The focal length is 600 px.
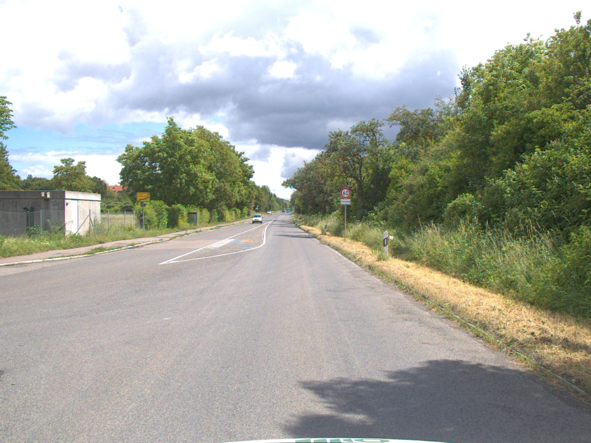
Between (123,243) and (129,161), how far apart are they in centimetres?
2726

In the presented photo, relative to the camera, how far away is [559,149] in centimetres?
1520

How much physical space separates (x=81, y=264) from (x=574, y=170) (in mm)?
14887

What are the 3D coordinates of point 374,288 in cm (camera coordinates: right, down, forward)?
(172, 140, 1297)

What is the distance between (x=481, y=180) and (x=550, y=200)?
324 inches

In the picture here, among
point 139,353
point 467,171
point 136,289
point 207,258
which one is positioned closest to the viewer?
point 139,353

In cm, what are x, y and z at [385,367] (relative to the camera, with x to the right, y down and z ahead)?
(93, 143, 611)

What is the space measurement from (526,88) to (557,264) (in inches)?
556

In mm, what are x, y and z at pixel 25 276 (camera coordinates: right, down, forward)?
(-7148, 1382, 16015)

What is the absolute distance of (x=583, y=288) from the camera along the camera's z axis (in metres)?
9.56

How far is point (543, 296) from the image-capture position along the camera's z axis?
34.5ft

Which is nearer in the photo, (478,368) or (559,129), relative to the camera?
(478,368)

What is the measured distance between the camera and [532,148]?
19.3m

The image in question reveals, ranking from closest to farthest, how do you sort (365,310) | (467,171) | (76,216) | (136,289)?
1. (365,310)
2. (136,289)
3. (467,171)
4. (76,216)

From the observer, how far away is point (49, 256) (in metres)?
22.7

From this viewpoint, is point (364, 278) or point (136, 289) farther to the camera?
point (364, 278)

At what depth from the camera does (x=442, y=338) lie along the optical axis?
759cm

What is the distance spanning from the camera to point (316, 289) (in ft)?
41.8

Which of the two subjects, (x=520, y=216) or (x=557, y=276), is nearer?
(x=557, y=276)

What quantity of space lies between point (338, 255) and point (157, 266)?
8.22 metres

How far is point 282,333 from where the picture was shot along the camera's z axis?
781 centimetres

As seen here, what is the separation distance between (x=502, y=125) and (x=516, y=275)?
11.1 metres

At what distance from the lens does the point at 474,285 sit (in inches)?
516
